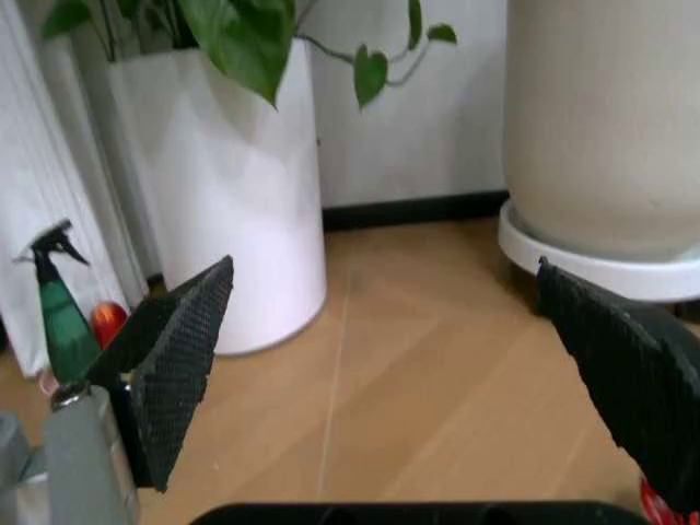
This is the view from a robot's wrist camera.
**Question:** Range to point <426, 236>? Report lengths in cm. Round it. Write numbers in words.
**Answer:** ninety-nine centimetres

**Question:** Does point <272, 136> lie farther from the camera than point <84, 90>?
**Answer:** no

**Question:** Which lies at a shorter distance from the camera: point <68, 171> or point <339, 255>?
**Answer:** point <68, 171>

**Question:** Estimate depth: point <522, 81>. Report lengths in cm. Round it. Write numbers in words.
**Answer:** sixty-one centimetres

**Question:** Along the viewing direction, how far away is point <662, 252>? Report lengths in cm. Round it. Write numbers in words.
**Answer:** fifty-four centimetres

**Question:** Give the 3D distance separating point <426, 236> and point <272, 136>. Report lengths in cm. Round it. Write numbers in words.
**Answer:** fifty-four centimetres

